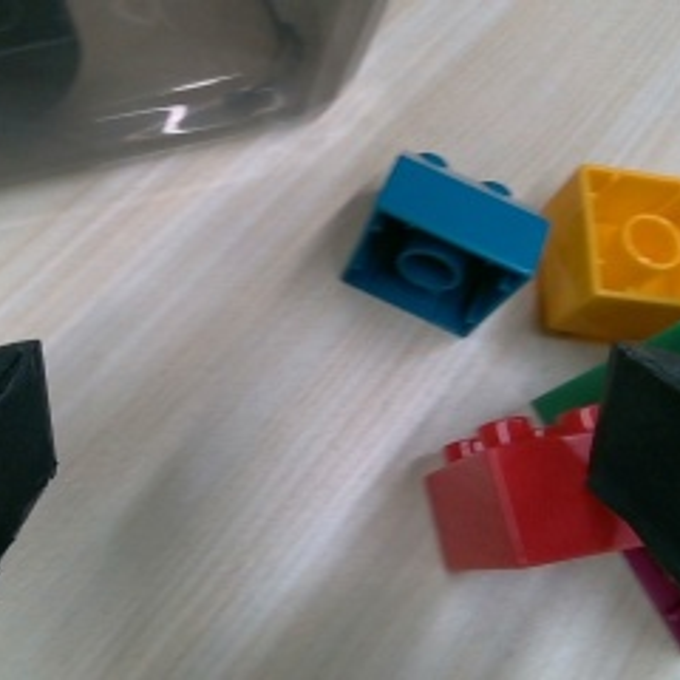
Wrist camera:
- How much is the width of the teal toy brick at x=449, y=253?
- Just about 0.031 m.
